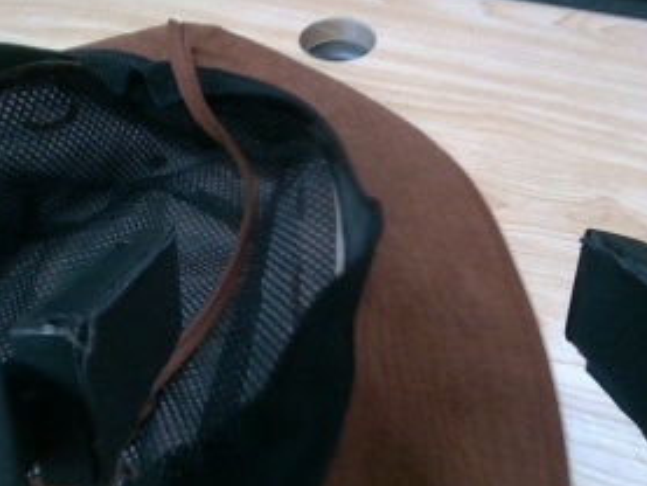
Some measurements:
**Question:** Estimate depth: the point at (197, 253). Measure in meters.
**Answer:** 0.208 m

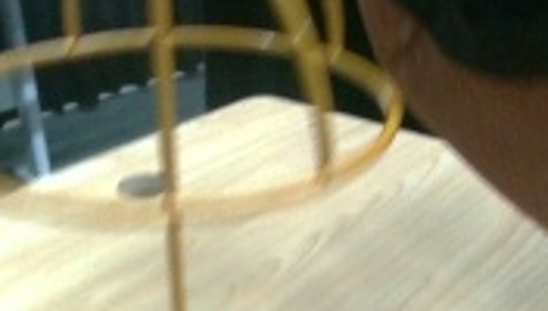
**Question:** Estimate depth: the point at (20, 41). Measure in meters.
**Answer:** 1.819 m

